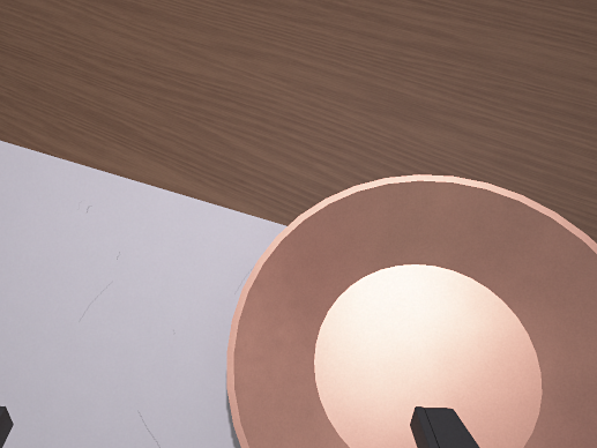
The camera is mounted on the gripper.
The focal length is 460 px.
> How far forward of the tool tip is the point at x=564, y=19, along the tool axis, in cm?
20cm
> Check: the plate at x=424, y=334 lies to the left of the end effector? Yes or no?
No
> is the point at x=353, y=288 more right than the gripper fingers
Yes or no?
Yes
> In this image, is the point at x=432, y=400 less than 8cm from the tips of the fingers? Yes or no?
No
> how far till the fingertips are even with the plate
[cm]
7cm
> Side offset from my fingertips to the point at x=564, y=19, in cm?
Right: 18cm
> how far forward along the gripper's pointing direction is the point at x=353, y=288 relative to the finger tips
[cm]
9cm
